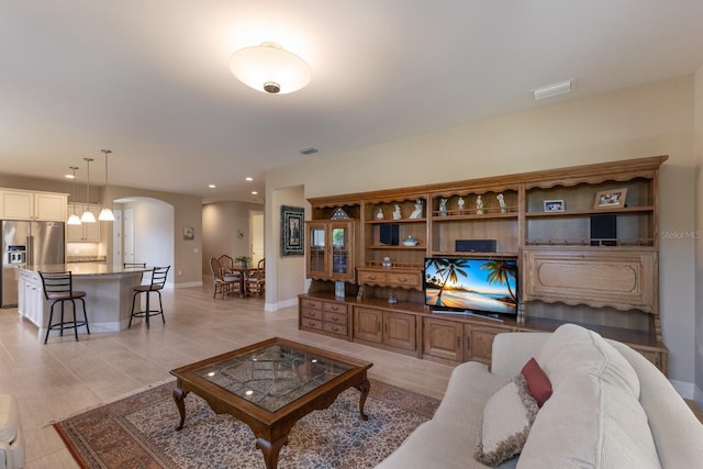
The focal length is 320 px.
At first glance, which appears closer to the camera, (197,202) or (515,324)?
(515,324)

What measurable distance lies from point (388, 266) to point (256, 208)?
8.54m

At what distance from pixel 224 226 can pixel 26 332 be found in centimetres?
652

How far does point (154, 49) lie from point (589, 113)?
3.96 metres

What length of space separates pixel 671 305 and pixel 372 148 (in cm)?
374

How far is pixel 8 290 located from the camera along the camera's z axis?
6.36m

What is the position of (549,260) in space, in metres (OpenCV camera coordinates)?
(1.92, 0.26, 3.07)

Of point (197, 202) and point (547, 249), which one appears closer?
point (547, 249)

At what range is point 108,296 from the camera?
16.0 feet

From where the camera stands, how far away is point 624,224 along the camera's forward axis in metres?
3.06

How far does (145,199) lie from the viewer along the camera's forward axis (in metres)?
8.70

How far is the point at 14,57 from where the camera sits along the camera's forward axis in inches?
97.0

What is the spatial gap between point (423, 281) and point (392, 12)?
286cm

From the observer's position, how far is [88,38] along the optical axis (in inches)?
88.4

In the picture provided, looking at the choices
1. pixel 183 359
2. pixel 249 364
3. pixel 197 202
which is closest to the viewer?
pixel 249 364

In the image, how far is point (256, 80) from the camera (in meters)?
2.18

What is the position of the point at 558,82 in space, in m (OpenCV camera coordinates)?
(1.89, -1.38, 2.89)

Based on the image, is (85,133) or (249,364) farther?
(85,133)

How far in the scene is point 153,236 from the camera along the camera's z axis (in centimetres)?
975

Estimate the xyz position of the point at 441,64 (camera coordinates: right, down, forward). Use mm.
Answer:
(737, -1402, 2609)

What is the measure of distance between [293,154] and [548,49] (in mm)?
3724

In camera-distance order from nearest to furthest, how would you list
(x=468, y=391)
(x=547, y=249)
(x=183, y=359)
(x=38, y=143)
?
(x=468, y=391) → (x=547, y=249) → (x=183, y=359) → (x=38, y=143)

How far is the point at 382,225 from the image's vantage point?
4539 millimetres
